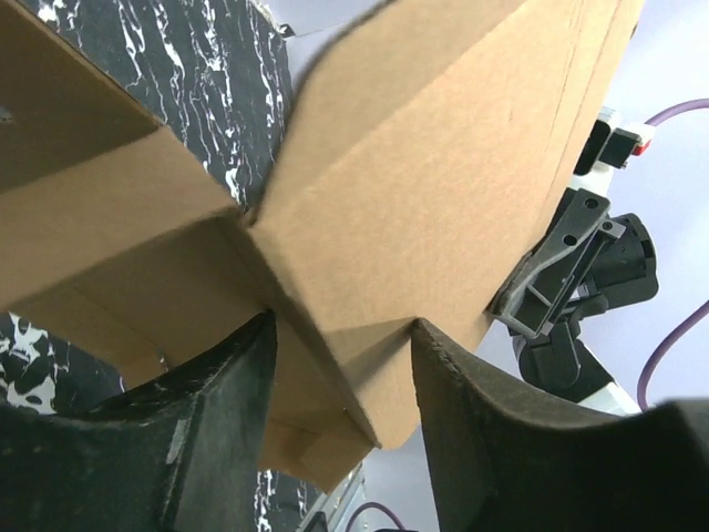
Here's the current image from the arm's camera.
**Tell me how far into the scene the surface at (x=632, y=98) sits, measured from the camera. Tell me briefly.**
63.8cm, roughly.

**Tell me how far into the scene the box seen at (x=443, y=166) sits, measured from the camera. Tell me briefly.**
Depth: 11.1cm.

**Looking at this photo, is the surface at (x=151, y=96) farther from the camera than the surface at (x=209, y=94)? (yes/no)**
No

